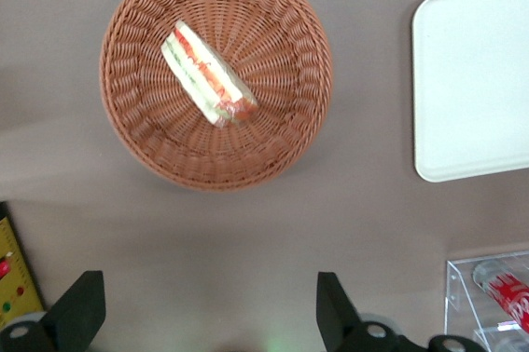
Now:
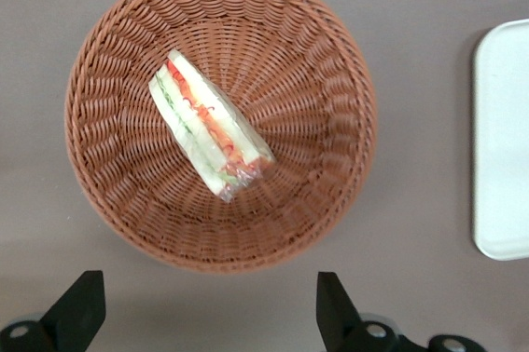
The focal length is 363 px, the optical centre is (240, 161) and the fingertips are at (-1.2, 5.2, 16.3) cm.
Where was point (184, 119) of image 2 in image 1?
[189, 72]
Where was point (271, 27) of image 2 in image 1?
[254, 1]
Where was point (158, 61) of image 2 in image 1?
[167, 30]
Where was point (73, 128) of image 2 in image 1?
[106, 82]
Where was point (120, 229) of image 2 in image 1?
[143, 159]
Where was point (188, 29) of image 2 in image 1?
[190, 3]
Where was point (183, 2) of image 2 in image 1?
out of view
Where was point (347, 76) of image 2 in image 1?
[310, 39]
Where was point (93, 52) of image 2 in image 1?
[120, 23]
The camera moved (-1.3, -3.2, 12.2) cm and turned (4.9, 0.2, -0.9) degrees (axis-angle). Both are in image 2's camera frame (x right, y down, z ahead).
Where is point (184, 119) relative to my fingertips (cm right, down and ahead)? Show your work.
In image 1: (189, 72)
Lens distortion: small, but the point shifts too little to triangulate reliably
Depth: about 31.0 cm
Right of the camera = (x - centre x) * depth / focal length = (184 - 240) * 31.0 / 363 = -4.8 cm
Down from the camera = (y - centre y) * depth / focal length = (119 - 161) * 31.0 / 363 = -3.6 cm
From the fingertips = (right, down, depth) - fingertips = (-4.8, -3.6, 31.0) - (-1.2, 5.2, 16.3) = (-3.6, -8.8, 14.7) cm
Is that point where the fingertips would close? no
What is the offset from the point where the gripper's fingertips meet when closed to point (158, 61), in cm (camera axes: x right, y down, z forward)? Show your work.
In image 1: (167, 30)
Lens distortion: small
Without the rotation = (167, 30) rotated by (-4.9, -0.2, 0.9) degrees = (169, 63)
Shift in x = 169 - 158 = 11 px
Pixels from centre = 169 - 240 = -71 px
Depth = (focal length * move right - pixels from centre * move ahead) / shift = (363 * (-1.3) - (-71) * 12.2) / 11 = (-471.9 - (-866.2)) / 11 = 394.3 / 11 = 35.8 cm
Right of the camera = (x - centre x) * depth / focal length = (158 - 240) * 35.8 / 363 = -8.1 cm
Down from the camera = (y - centre y) * depth / focal length = (61 - 161) * 35.8 / 363 = -9.9 cm
From the fingertips = (right, down, depth) - fingertips = (-8.1, -9.9, 35.8) - (-1.2, 5.2, 16.3) = (-6.9, -15.1, 19.5) cm
Is that point where the fingertips would close? no
